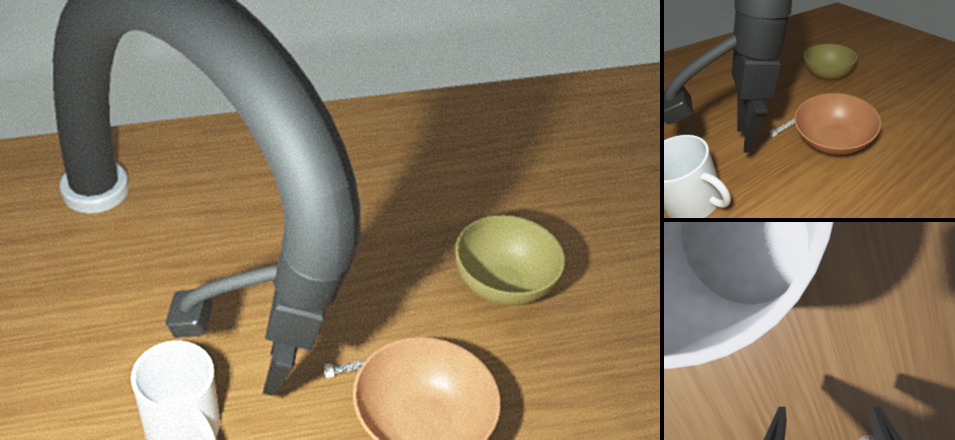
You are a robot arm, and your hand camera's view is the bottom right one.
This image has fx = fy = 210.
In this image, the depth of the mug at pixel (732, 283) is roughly 13.0 centimetres.
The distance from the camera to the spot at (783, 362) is 15.0 centimetres.
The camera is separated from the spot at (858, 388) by 15.8 centimetres.
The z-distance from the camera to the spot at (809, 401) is 15.9 centimetres.
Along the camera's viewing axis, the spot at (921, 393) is 16.1 centimetres out.
